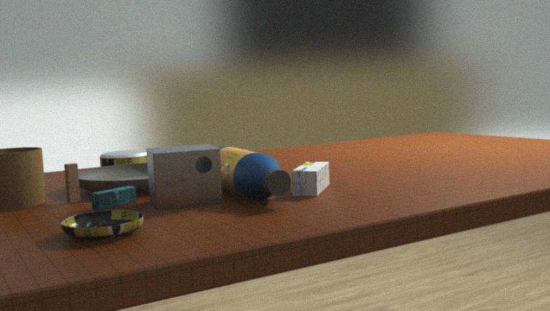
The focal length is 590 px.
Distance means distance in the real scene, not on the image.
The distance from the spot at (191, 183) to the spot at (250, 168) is 7.2 centimetres.
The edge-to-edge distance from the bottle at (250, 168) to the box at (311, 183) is 1.5 centimetres.
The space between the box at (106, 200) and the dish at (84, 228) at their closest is 8.2 centimetres.
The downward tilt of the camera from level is 7 deg.
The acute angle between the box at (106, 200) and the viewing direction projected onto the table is 39 deg.
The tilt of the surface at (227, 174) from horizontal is 87 deg.
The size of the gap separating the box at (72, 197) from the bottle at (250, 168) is 16.6 centimetres.
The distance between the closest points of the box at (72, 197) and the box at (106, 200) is 5.5 centimetres.
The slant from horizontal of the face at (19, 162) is 90 deg.
